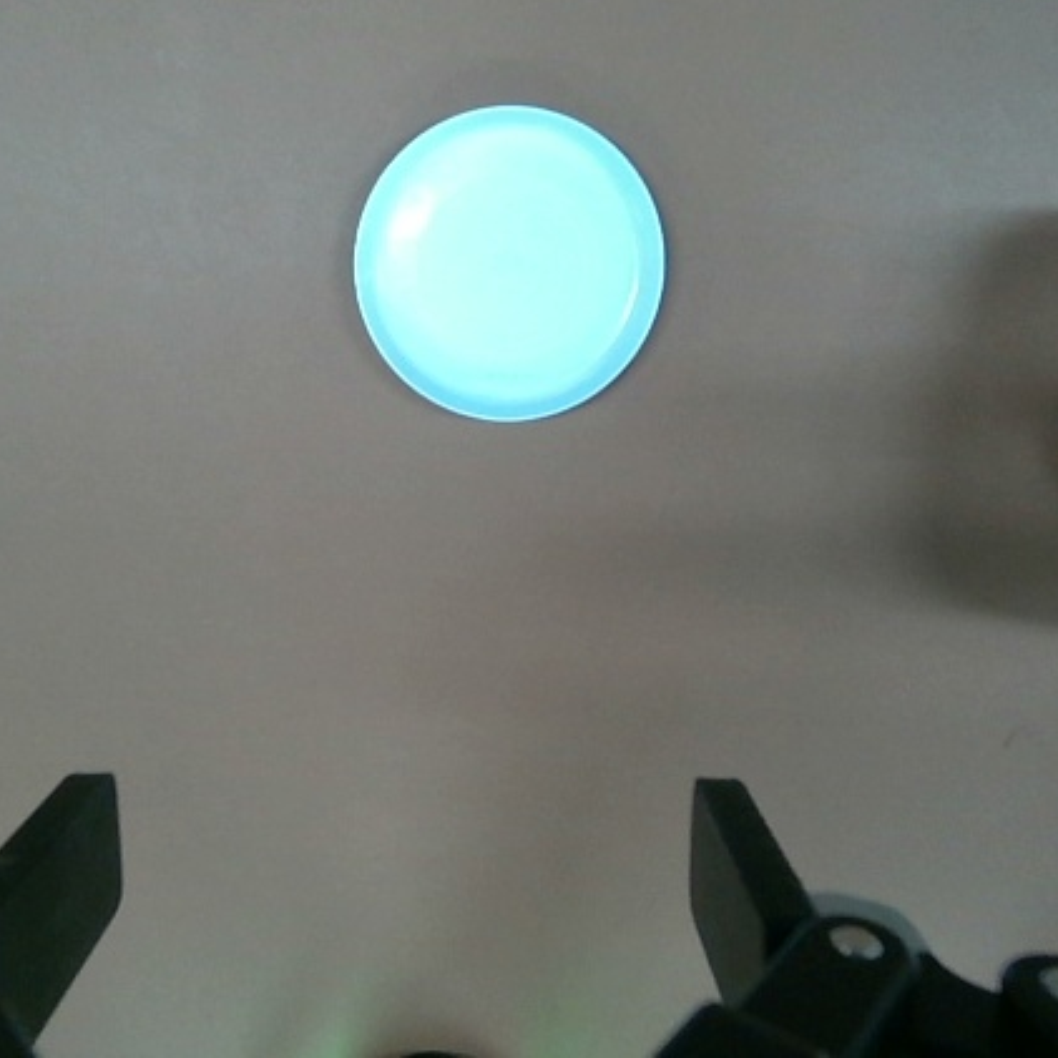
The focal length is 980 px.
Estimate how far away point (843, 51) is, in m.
0.568
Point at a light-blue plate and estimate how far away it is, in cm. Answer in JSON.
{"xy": [511, 239], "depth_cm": 59.1}
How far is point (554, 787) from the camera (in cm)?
66.7
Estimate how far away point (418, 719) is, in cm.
66.2
